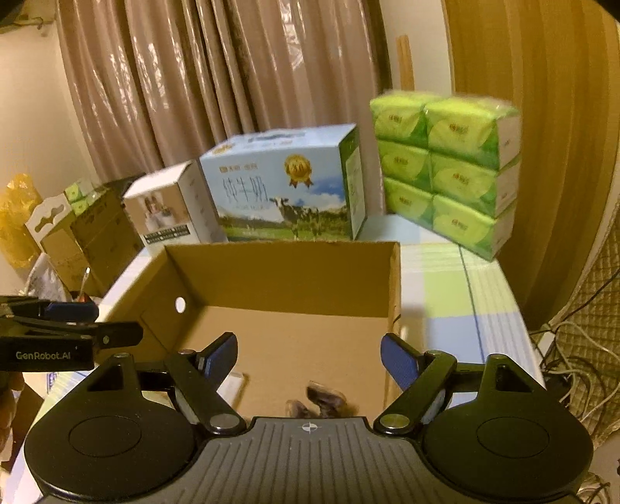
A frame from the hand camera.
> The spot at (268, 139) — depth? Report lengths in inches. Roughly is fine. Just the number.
19
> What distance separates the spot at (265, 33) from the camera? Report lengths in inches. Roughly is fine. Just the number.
39
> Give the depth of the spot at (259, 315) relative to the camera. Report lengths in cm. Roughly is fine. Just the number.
44
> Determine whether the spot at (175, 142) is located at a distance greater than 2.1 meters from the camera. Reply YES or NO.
NO
